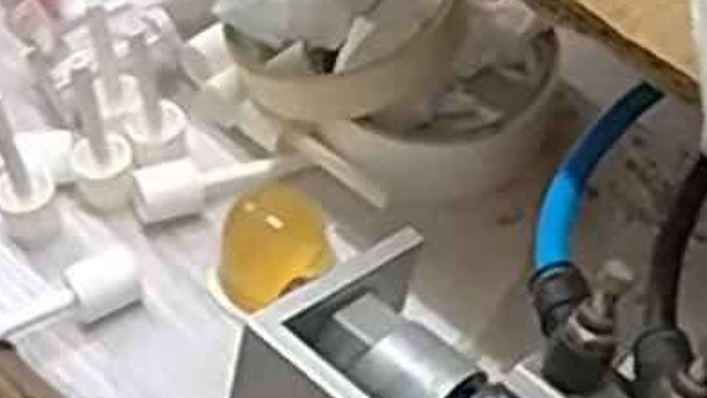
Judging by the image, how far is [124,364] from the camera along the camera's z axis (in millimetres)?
440

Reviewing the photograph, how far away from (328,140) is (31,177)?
9.7cm

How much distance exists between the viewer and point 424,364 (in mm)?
339

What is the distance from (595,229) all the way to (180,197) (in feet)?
0.462

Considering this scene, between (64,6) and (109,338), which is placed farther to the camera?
(64,6)

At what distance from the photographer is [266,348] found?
1.096ft

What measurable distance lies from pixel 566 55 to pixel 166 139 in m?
0.139

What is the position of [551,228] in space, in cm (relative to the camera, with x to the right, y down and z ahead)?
(5.1, 0.7, 35.2)

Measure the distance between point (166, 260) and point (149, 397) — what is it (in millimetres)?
52

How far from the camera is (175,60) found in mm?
502

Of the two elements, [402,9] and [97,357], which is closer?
[97,357]

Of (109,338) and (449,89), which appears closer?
(109,338)

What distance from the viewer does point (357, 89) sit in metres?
0.449

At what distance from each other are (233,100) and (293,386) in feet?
0.582

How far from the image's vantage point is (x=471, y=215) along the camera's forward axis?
1.507 ft

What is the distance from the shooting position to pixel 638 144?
18.82 inches

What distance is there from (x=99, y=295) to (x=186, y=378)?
0.125 feet

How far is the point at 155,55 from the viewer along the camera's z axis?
1.638 feet

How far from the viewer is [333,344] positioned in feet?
1.149

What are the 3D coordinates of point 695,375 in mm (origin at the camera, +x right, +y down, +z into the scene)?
(74, 38, 293)

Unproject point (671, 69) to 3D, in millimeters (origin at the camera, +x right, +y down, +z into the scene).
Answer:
(73, -30, 313)
